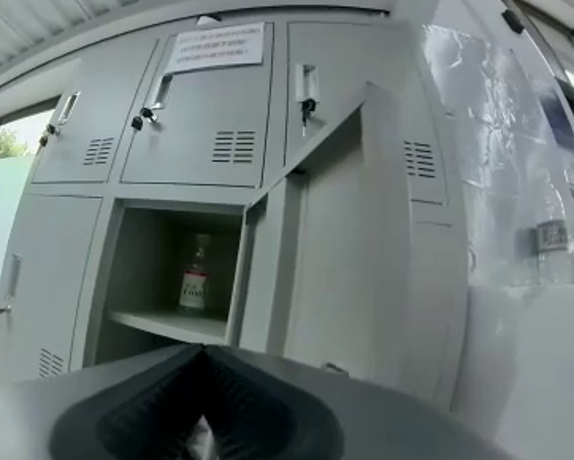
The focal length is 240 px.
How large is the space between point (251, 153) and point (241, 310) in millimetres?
239

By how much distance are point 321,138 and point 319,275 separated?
0.096 m

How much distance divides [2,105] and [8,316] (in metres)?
2.547

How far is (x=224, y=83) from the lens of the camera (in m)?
0.402

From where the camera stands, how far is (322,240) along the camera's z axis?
0.587ft

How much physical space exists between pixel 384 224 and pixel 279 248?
0.360 ft

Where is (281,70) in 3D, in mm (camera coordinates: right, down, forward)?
(5, -300, 410)

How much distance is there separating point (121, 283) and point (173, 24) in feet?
4.891

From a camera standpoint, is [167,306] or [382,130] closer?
[382,130]

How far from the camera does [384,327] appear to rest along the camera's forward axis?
10.4cm

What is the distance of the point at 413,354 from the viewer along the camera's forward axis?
31.4 cm

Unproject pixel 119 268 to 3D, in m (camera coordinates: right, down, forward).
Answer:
(-0.300, 0.077, 0.363)

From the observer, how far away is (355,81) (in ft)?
1.340

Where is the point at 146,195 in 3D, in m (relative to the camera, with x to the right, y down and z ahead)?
(-0.230, -0.057, 0.348)

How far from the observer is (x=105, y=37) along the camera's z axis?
97.5 cm

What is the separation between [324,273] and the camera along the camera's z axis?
0.168 m

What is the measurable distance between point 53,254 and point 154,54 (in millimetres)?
515

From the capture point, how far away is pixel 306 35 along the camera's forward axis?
1.432 feet

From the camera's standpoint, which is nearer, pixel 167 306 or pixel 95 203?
pixel 95 203

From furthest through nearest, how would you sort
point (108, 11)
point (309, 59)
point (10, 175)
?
point (10, 175) → point (108, 11) → point (309, 59)

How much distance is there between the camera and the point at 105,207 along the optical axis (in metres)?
0.340

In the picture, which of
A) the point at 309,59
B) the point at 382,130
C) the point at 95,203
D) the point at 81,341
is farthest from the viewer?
the point at 309,59

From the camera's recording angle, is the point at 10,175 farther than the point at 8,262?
Yes
